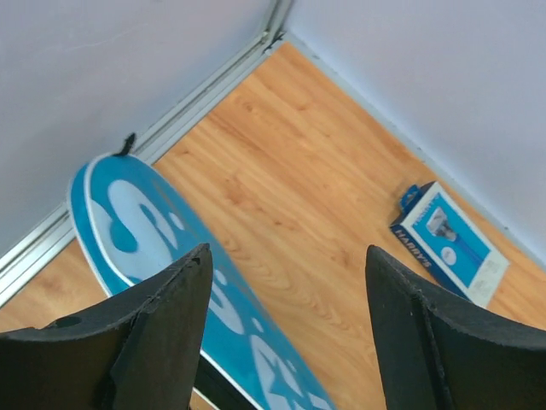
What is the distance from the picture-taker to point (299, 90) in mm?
601

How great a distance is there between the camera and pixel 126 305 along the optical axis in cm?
8.7

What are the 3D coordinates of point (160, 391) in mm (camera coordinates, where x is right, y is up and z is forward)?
(-27, -45, 90)

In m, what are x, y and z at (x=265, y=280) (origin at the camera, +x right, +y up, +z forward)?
(-0.009, -0.100, 0.491)

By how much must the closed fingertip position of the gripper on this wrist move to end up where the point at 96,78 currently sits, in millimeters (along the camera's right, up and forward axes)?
(-170, 137, 201)

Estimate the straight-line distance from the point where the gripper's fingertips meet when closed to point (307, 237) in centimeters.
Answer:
38.2

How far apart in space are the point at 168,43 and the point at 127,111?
0.092 m

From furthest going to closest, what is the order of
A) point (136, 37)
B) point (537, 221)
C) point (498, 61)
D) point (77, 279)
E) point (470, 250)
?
point (537, 221) > point (470, 250) > point (498, 61) > point (77, 279) > point (136, 37)

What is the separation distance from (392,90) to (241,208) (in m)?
0.327

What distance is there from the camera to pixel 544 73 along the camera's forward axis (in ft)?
1.471

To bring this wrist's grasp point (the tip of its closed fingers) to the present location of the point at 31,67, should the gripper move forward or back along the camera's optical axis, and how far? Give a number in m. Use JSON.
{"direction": "forward", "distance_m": 0.129}

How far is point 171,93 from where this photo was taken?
1.651 feet

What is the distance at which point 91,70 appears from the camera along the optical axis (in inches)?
13.23

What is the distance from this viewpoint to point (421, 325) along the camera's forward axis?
0.085 metres

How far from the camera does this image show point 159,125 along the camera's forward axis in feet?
1.678

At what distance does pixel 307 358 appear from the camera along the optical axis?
476 mm

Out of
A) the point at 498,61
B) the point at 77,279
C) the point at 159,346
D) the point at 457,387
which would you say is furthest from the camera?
the point at 498,61

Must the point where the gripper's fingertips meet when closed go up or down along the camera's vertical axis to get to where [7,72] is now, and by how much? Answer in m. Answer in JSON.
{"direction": "up", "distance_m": 0.111}

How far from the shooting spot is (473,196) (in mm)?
647

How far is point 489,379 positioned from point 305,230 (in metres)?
0.474

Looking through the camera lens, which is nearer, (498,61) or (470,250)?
(498,61)

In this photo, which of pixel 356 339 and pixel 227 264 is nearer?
pixel 227 264

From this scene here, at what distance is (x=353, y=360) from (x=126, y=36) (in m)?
0.465

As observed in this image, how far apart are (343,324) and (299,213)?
6.54 inches

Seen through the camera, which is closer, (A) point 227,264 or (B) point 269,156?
(A) point 227,264

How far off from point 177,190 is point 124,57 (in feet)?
0.588

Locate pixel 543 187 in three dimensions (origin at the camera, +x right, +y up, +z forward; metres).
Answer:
(0.430, 0.028, 0.559)
